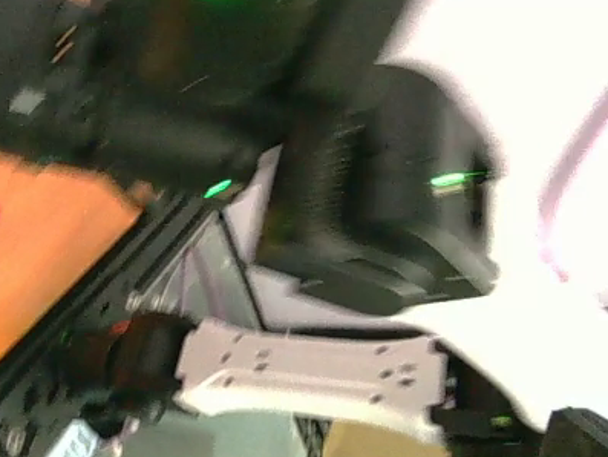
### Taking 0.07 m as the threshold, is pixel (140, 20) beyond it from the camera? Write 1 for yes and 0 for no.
1

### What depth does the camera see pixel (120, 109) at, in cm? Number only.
17

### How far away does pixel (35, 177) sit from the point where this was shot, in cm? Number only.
52

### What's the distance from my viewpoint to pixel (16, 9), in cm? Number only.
16

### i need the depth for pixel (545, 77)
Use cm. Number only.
58

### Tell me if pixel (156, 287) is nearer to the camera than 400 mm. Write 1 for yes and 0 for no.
0

